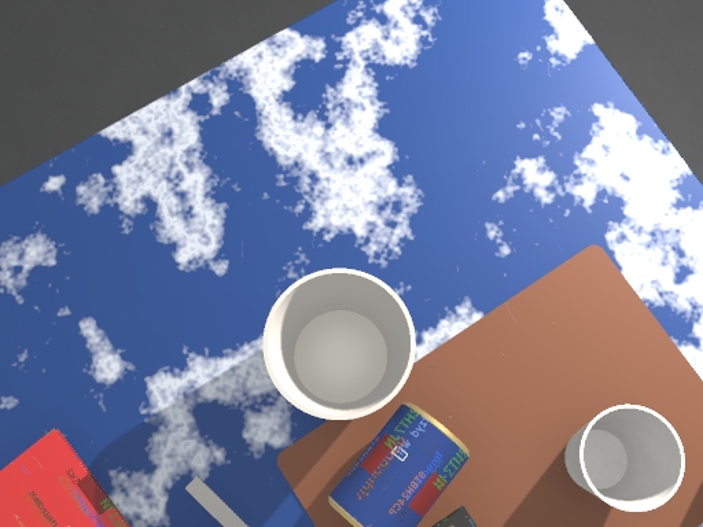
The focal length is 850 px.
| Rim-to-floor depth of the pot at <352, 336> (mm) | 86 |
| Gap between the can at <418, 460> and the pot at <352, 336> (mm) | 17 |
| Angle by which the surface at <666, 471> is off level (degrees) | 83 |
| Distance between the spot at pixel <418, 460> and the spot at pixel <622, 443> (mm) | 204 |
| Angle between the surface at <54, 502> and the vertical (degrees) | 90 |
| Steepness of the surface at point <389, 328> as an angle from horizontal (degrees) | 79 |
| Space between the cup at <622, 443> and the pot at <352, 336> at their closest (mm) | 146 |
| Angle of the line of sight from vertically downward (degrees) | 14 |
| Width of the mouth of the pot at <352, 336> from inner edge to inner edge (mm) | 119 |
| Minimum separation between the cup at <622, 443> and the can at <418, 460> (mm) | 86 |
